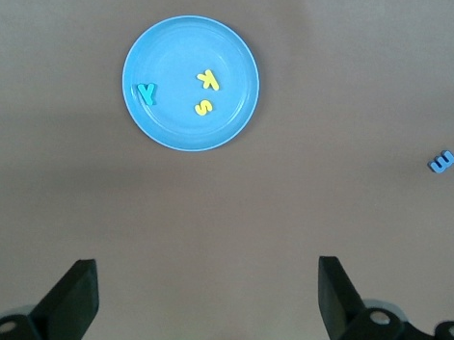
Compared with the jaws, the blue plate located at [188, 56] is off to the left.
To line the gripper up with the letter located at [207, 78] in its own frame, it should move 2.9 centimeters to the left and 9.5 centimeters up.
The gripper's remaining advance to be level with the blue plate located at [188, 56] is 40.0 centimeters.
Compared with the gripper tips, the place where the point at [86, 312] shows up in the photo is lower.
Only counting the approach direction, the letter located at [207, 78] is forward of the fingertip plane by 40.0 centimeters.
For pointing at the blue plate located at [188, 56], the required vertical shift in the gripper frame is up.
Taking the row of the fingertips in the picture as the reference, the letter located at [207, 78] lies above it.
